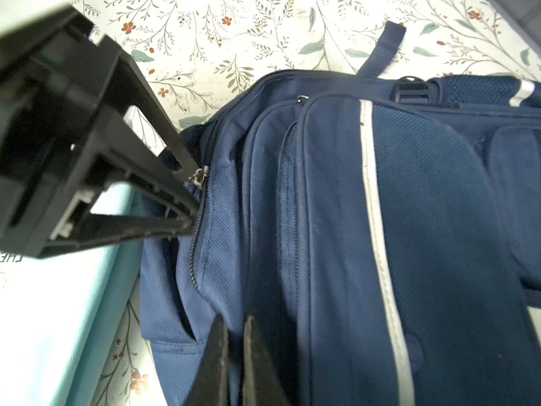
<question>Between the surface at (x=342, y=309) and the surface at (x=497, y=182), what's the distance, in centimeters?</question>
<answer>approximately 14.3 cm</answer>
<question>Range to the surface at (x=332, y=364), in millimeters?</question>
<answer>approximately 105 mm</answer>
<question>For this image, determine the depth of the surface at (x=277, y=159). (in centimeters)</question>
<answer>approximately 14.5 cm</answer>
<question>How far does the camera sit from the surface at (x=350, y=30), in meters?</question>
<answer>approximately 0.303 m</answer>
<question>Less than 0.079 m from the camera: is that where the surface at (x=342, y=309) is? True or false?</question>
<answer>false</answer>
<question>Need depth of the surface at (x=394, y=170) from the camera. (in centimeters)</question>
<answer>approximately 15.5 cm</answer>
